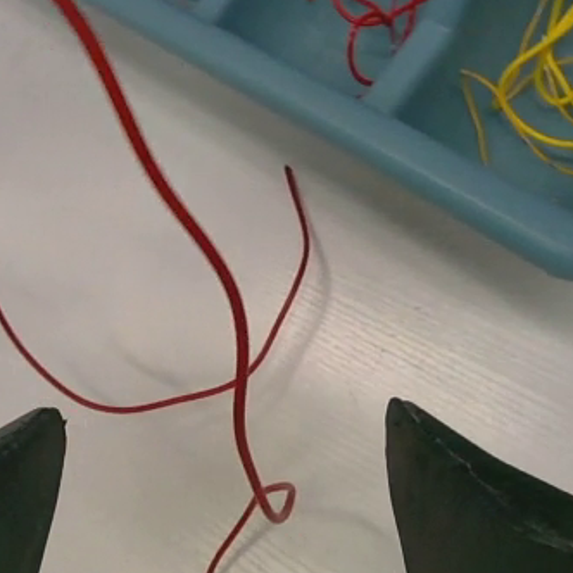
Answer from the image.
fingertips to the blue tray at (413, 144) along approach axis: 13 cm
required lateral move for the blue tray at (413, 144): right
